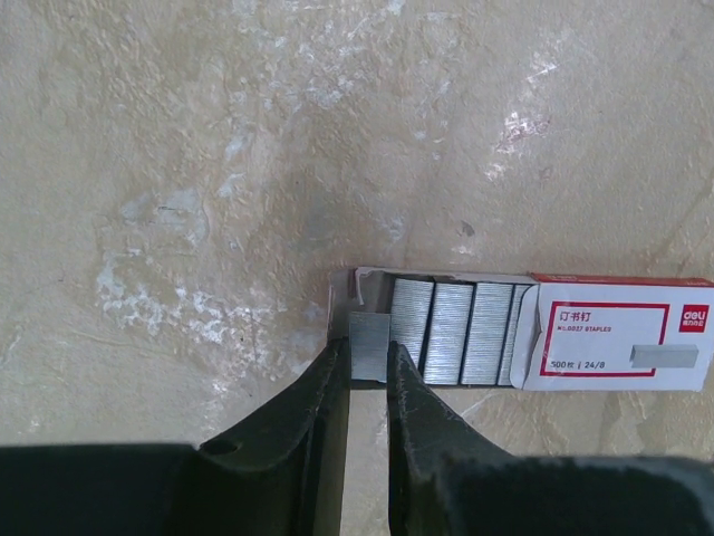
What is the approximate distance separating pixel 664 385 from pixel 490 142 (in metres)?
0.102

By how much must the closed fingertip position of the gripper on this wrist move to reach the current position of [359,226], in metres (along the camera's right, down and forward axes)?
(-0.003, -0.039, 0.003)

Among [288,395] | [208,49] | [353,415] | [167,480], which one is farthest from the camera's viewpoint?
[353,415]

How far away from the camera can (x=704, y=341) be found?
15.1 cm

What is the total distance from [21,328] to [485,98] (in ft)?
0.518

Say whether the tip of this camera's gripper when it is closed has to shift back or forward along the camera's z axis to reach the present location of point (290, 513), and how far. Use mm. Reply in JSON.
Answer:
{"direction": "back", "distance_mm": 94}

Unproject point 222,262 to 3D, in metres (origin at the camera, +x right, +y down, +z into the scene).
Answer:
(-0.041, -0.002, 0.151)

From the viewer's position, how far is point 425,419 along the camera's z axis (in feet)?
0.281

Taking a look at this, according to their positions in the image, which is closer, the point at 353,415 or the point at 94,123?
the point at 94,123

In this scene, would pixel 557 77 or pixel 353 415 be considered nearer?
pixel 557 77

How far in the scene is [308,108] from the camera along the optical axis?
0.462ft

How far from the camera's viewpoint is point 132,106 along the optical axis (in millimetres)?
138

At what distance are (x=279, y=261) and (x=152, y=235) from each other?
0.038 metres

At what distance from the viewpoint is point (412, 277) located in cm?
14.8

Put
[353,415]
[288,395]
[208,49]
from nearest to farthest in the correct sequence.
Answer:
[288,395]
[208,49]
[353,415]

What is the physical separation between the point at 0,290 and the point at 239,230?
2.85 inches

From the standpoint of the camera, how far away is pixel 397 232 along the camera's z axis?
0.152 meters

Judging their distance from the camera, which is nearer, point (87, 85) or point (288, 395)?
point (288, 395)

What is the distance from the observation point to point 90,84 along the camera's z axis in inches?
5.36

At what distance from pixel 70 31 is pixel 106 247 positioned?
58 mm

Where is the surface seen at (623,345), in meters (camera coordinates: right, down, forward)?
(0.087, 0.025, 0.149)

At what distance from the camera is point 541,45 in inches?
5.50

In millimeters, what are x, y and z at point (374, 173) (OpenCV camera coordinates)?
(6, -29, 147)

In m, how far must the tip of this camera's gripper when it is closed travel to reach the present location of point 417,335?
0.016

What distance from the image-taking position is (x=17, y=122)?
138 millimetres

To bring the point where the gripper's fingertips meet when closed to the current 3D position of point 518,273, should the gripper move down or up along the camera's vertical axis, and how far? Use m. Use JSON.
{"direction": "up", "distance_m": 0.024}

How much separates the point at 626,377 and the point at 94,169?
177 millimetres
